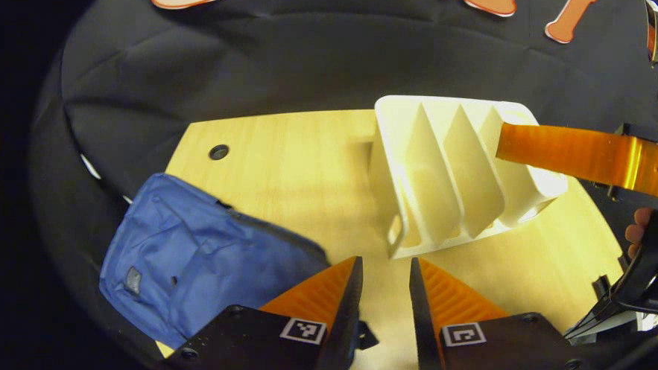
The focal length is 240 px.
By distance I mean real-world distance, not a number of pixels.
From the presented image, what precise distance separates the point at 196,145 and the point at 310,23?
45.3 centimetres

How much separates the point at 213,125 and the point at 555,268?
3.233 feet

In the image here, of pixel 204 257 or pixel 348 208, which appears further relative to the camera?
pixel 348 208

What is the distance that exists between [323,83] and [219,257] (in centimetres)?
48.1

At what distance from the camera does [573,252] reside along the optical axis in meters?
0.334

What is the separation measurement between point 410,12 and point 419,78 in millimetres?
222

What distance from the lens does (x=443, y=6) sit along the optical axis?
31.6cm

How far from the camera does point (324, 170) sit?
0.527m

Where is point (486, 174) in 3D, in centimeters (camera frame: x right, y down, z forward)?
(26.4, -1.6, 34.0)

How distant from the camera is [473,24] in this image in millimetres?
349

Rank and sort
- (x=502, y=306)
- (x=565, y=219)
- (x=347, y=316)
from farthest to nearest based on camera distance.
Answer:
1. (x=565, y=219)
2. (x=502, y=306)
3. (x=347, y=316)

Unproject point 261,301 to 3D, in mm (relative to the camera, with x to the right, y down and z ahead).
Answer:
(-107, 189, 299)

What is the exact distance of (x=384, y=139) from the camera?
0.343m

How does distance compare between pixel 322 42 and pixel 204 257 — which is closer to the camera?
pixel 204 257

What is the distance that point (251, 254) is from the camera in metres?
0.336

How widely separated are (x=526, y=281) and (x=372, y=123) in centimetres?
58.7

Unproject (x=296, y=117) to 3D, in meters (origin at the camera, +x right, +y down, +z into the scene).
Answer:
(-0.097, -0.210, 0.638)

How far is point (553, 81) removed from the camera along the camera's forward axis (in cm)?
50.0

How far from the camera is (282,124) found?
24.41 inches

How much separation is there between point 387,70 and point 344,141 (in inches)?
8.99

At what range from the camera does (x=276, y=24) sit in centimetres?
36.5

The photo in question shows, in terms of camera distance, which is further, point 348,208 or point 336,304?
point 348,208

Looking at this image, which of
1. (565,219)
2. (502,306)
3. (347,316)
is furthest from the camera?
(565,219)
